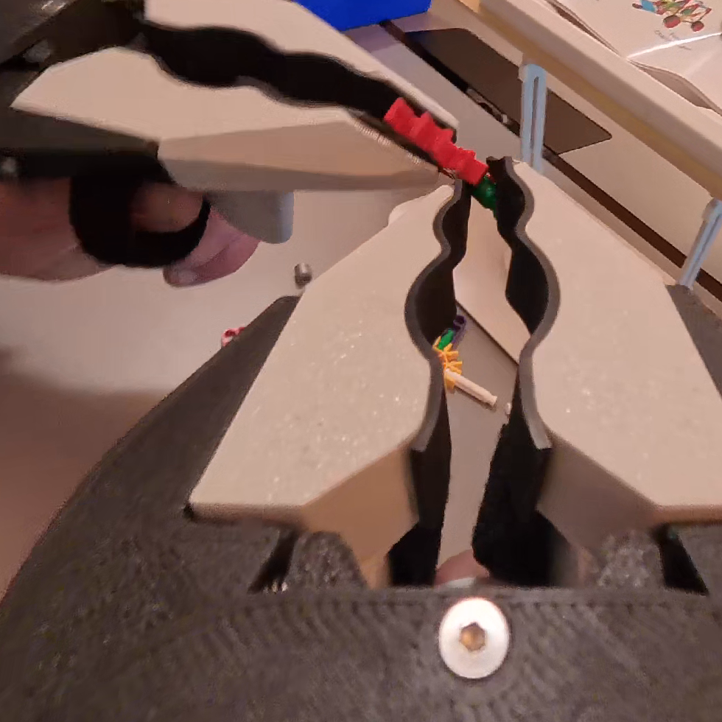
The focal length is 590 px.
Prompt: Tell me how far into the scene the point at <473, 575> sits, measured from the camera. Give it in meters.
Response: about 0.286 m

Prompt: What's the distance to the point at <4, 527> from the camera position in meters?
Response: about 0.285 m

Prompt: Which one is farther, camera-wise: the point at <205, 381> or the point at <479, 496>?
Response: the point at <479, 496>

Prompt: For my depth test, please say which of the point at <613, 212> and the point at <671, 527> is the farther object.
Response: the point at <613, 212>

Prompt: How far away from the viewer does the point at <96, 514> sit in meters?
Response: about 0.074 m

Prompt: Using depth, how far is the point at <473, 575> from the point at <205, 381> in meters?
Response: about 0.231 m

Prompt: What distance is there between the point at <613, 212> and the point at <479, 496> in meters?
Response: about 0.293 m

